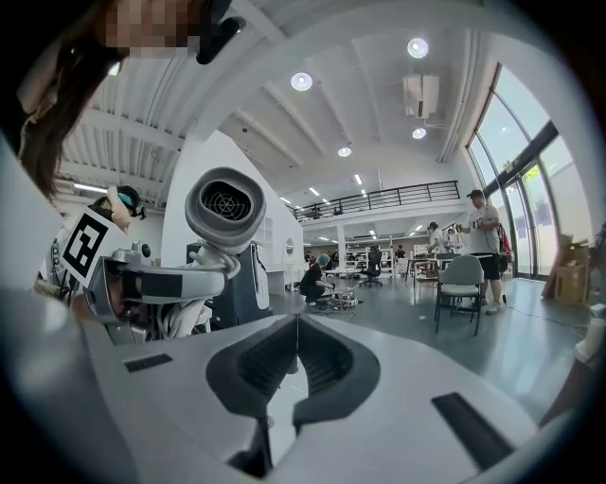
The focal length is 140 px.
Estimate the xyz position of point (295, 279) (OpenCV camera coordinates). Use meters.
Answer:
(-0.142, 0.973, 3.850)

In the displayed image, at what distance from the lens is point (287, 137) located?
198.26 inches

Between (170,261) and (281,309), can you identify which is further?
(281,309)

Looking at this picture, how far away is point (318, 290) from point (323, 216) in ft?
15.43

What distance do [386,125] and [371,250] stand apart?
4843 millimetres

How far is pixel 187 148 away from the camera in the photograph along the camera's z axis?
3.964 ft

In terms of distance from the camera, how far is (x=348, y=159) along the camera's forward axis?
5.98m

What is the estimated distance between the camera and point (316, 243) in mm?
8214

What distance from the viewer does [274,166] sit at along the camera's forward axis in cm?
649.8

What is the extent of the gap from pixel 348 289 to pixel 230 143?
4404 mm

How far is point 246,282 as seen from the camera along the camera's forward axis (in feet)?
4.48

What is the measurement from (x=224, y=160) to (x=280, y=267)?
2.56 meters

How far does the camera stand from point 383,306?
2053mm

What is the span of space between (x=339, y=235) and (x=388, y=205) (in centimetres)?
252.4

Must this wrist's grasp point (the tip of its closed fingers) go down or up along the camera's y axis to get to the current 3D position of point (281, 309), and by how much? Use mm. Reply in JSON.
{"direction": "down", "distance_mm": 1006}

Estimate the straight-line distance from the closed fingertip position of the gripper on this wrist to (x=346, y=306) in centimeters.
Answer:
236.3

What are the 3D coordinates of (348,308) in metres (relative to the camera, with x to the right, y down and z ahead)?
(0.770, 1.040, 2.110)

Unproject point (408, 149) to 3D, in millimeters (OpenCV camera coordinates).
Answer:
(4719, -4153, 4679)

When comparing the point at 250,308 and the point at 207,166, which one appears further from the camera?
the point at 207,166

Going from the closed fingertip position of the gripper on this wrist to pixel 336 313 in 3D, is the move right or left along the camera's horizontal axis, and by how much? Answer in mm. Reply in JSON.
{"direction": "right", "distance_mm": 530}

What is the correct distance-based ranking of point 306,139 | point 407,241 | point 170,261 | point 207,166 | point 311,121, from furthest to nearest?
point 407,241
point 306,139
point 311,121
point 207,166
point 170,261

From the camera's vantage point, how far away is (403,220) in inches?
204.58

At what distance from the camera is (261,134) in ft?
15.12

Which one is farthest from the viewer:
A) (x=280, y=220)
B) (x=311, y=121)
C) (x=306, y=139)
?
(x=306, y=139)

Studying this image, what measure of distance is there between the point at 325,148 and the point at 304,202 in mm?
4384

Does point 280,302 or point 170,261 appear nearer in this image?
point 170,261

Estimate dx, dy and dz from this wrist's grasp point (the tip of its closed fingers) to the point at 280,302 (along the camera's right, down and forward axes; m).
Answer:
(-0.368, 1.039, 2.404)
